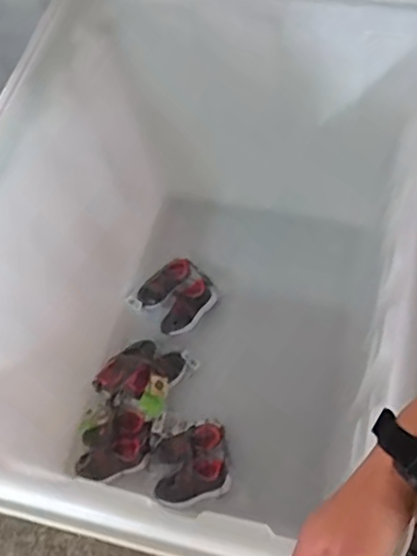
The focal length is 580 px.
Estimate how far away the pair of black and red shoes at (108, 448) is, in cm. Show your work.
Edges: (82, 438), (151, 438)
Physical size ~ 15.6 cm
Size in pixels = 151 - 82 = 69 px
Depth = focal length * physical size / size in pixels = 580 * 15.6 / 69 = 131.1 cm
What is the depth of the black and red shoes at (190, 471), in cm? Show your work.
Edges: (192, 425), (191, 505)
Physical size ~ 17.9 cm
Size in pixels = sqrt((192 - 191)**2 + (505 - 425)**2) = 80 px
Depth = focal length * physical size / size in pixels = 580 * 17.9 / 80 = 129.8 cm
